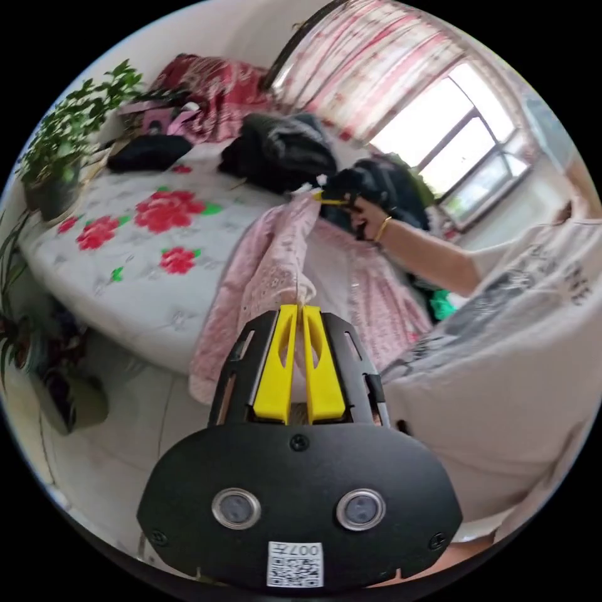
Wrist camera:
From the viewpoint of this photo, point 324,249 is 568 mm away.
The Euclidean distance from point 337,461 to point 450,220 measures 2834 mm.
The estimated distance from point 426,205 to point 324,249 is 470 mm.
From the viewpoint of this photo, point 450,220 is 1712 mm away.
Point 442,296 lies at a distance from point 291,195 of about 885 mm.
Out of point 426,205 and point 209,353, the one further from the camera is point 426,205.
